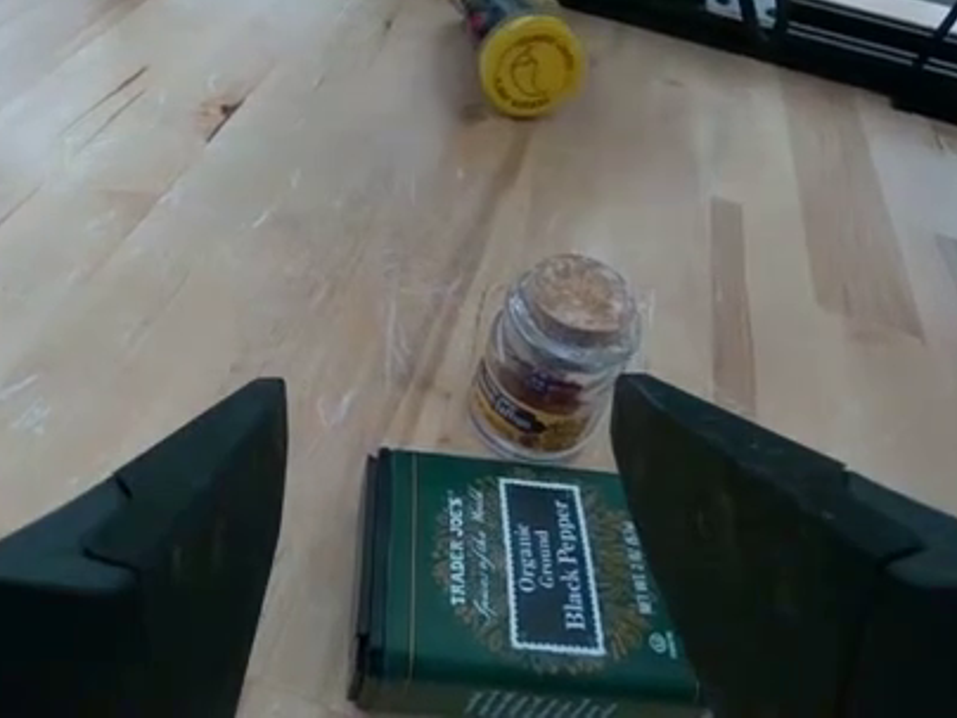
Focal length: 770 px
The horizontal and vertical correction to target the dark green box at [548, 648] is 2.7 cm right and 7.8 cm down.
Counting only the direction the gripper points, the dark green box at [548, 648] is ahead of the jaw tips by 3.4 cm.
The small jar at [562, 342] lies roughly 10.7 cm from the fingertips.
